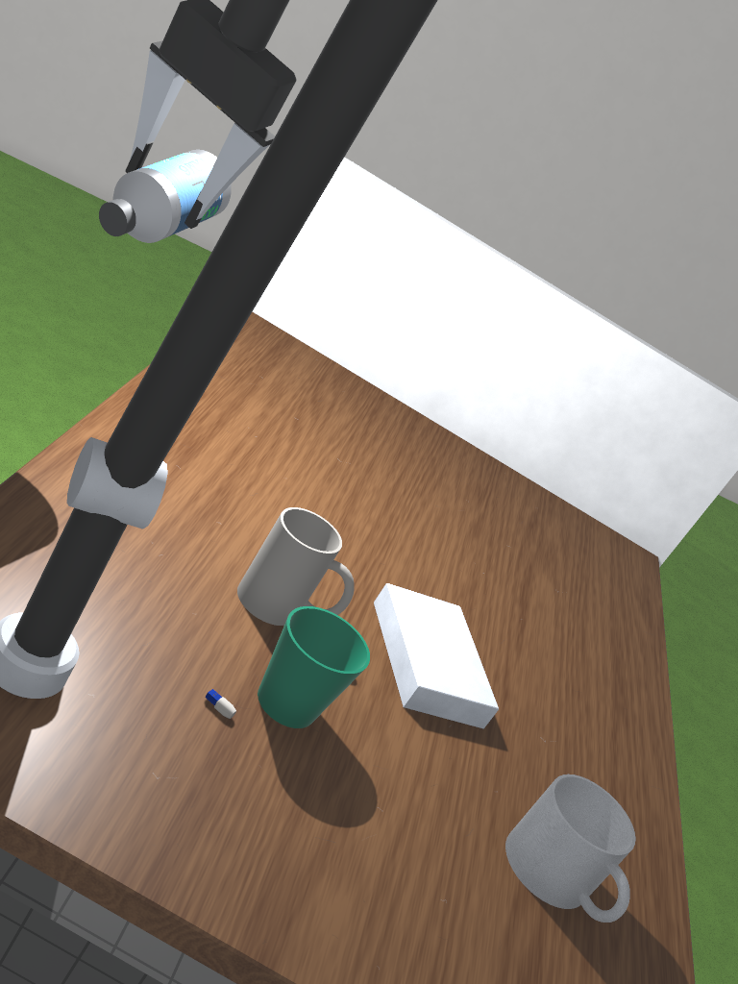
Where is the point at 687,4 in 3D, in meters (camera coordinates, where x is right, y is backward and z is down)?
(0.989, -3.532, -1.514)

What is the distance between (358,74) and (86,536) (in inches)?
15.42

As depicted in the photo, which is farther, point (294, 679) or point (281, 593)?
point (281, 593)

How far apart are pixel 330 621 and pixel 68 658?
0.250 meters

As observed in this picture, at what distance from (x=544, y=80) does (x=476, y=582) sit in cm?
265.4

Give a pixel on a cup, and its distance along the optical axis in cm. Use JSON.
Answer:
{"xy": [305, 678], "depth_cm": 98.7}

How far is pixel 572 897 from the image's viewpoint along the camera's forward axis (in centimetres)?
100.8

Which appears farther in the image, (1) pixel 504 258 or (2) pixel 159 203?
(1) pixel 504 258

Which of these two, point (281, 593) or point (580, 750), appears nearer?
point (281, 593)

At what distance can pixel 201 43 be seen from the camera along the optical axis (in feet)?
3.048

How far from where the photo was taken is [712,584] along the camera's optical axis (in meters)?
3.710

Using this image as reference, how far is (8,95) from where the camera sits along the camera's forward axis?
139.14 inches

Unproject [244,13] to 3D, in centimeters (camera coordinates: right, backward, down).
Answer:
(-9.8, -90.0, -37.8)

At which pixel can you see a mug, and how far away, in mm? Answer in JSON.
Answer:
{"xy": [293, 567], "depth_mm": 1103}

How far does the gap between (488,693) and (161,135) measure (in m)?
2.907

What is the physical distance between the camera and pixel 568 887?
0.999 metres

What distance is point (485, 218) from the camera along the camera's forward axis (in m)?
3.850

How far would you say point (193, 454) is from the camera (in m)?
1.328

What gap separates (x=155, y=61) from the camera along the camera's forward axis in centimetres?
96.7
